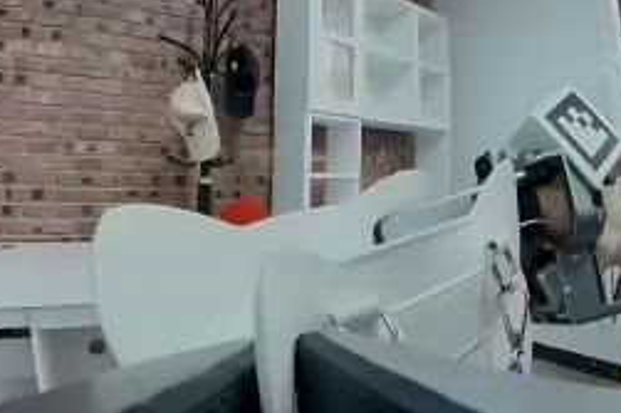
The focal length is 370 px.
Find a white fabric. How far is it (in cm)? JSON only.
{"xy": [194, 122], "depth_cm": 122.3}
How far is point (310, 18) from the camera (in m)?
1.461
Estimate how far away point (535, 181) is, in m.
0.243
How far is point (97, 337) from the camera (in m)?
1.179
